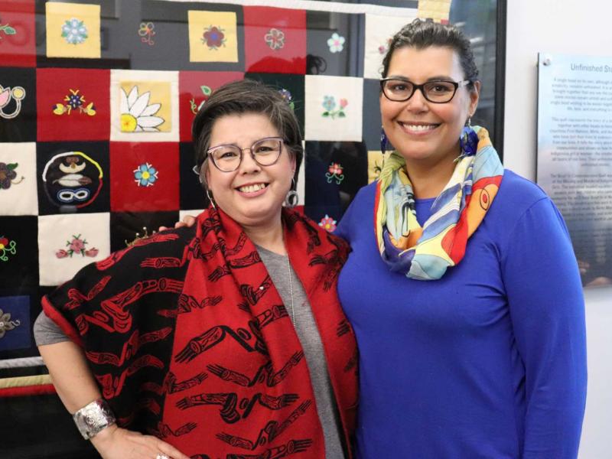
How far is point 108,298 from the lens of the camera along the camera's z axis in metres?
1.11

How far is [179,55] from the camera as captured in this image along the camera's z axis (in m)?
1.43

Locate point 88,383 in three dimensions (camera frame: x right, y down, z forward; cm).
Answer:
(-42, 30, 115)

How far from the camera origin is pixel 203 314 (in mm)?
1120

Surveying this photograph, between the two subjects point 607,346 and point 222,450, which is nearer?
point 222,450

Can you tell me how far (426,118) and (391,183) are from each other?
18cm

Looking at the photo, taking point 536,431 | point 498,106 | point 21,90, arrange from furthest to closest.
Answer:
1. point 498,106
2. point 21,90
3. point 536,431

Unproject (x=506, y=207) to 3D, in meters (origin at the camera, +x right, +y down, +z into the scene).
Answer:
(0.36, -0.04, 1.07)

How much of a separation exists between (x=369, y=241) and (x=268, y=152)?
0.29 metres

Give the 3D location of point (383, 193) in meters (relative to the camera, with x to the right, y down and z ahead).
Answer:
(0.16, -0.08, 1.26)

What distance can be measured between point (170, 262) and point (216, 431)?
327 mm

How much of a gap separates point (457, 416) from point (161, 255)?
2.09 ft

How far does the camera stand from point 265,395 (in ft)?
3.65

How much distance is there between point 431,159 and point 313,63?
0.52m

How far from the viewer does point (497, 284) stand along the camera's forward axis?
3.48 feet

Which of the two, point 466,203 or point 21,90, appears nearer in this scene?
point 466,203

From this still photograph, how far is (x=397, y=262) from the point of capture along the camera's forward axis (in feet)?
3.66

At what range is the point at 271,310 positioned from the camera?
1.13 metres

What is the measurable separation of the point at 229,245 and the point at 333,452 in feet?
1.52

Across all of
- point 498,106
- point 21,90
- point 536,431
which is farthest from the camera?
point 498,106

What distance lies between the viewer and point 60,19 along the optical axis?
4.35ft

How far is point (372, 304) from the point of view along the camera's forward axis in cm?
116

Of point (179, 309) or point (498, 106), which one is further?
point (498, 106)
